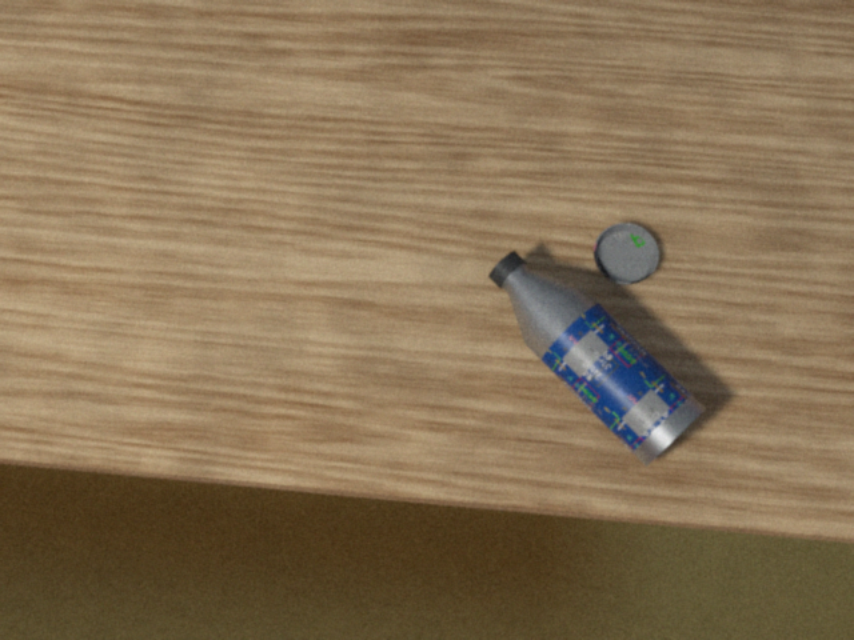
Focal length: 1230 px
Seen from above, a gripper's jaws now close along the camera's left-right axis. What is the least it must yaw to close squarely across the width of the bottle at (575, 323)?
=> 44 degrees
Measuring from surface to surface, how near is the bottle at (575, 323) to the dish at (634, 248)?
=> 3 cm
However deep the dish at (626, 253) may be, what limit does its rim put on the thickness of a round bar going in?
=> 5 cm
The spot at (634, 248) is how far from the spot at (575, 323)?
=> 12 cm
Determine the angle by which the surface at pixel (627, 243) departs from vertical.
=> 90 degrees
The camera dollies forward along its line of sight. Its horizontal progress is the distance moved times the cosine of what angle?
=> 73 degrees
